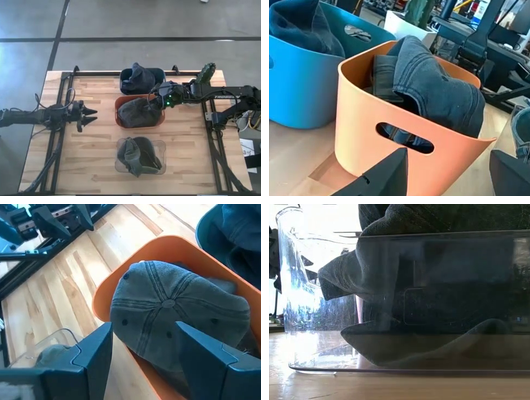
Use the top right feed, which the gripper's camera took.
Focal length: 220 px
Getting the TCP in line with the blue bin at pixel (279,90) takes 181 millimetres left and 3 millimetres up.
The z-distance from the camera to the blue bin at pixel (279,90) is 245 millimetres.
